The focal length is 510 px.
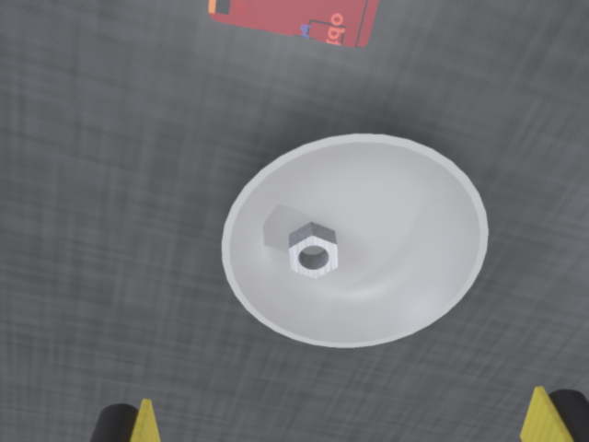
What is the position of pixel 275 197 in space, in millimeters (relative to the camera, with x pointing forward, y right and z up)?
(200, -7, 9)

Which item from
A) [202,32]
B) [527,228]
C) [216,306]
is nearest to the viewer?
[202,32]

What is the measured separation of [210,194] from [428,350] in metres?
0.14

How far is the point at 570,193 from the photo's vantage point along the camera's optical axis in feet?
0.69

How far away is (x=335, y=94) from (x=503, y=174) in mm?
76

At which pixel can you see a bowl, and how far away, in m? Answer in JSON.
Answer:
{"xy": [379, 228], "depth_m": 0.213}

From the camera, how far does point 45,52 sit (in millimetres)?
175

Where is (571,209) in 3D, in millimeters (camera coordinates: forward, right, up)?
(213, 115, 5)

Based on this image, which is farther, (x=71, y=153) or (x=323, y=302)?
(x=323, y=302)

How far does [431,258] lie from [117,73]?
14.3 centimetres

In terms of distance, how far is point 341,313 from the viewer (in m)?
0.23

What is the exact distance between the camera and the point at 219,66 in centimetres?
17.9

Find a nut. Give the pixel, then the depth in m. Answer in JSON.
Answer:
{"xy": [316, 261], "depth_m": 0.216}

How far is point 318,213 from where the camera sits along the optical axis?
20.8 centimetres

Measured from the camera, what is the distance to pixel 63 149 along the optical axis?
19.6 cm

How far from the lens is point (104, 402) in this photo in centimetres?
27.9

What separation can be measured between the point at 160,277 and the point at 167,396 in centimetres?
8.3

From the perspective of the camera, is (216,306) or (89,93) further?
(216,306)

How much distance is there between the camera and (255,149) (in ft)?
0.65
